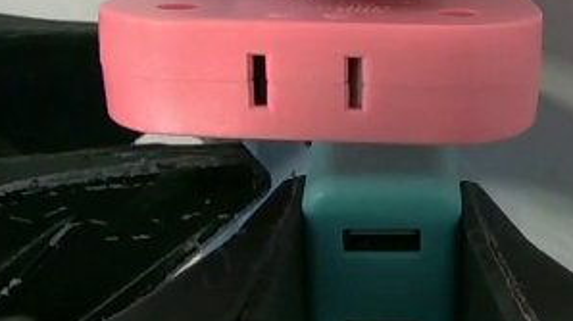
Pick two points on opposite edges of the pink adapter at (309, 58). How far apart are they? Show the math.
Physical span ≈ 6.1 cm
Edge pixels: (103, 53), (540, 64)
Apparent span = sqrt((540 - 103)^2 + (64 - 53)^2) = 437 px
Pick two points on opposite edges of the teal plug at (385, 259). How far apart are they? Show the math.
Physical span ≈ 2.0 cm
Edge pixels: (308, 259), (456, 259)
Apparent span = 456 - 308 = 148 px
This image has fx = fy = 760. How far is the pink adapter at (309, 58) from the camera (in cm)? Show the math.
Depth = focal length * physical span / apparent span = 760 * 6.1 / 437 = 10.6 cm
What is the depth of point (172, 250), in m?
0.148
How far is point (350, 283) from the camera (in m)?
0.093
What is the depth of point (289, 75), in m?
0.102
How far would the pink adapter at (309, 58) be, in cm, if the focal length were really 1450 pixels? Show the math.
Depth = focal length * physical span / apparent span = 1450 * 6.1 / 437 = 20.2 cm
